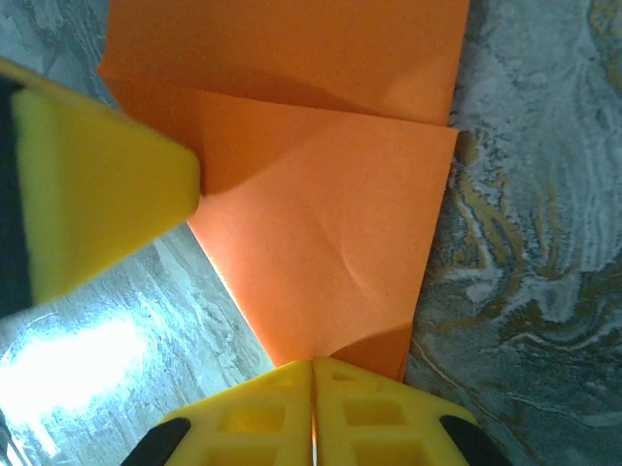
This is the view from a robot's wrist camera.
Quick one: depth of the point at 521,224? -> Maybe 63 mm.
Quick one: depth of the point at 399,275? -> Maybe 75 mm.
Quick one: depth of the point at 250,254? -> Maybe 93 mm.
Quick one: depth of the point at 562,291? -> Maybe 62 mm.
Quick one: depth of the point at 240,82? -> Maybe 84 mm.
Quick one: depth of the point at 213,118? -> Maybe 90 mm.
